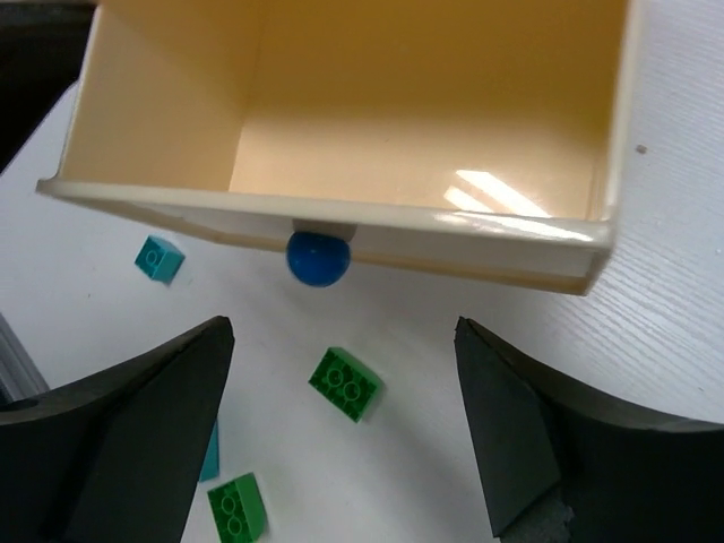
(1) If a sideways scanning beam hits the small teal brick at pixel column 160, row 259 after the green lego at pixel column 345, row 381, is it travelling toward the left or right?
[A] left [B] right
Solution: [A] left
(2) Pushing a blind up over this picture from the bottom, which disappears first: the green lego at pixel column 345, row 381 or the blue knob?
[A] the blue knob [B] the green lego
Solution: [B] the green lego
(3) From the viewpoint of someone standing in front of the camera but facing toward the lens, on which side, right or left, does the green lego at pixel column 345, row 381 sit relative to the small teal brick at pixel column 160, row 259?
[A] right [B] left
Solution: [B] left
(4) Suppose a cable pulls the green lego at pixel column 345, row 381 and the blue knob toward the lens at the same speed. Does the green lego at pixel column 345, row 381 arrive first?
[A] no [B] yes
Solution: [A] no
